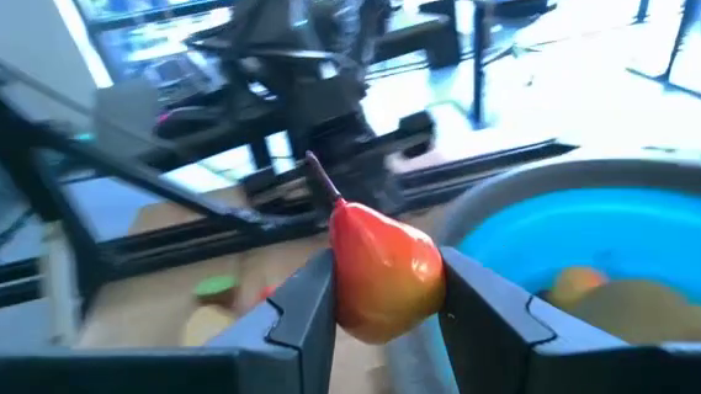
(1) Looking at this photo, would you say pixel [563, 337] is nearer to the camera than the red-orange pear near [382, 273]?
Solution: yes
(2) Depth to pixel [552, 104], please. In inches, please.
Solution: 102.8 inches
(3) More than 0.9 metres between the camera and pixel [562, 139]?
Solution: no
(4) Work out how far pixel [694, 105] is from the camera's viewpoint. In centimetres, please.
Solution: 229.3 centimetres
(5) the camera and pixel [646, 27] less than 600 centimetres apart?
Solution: yes
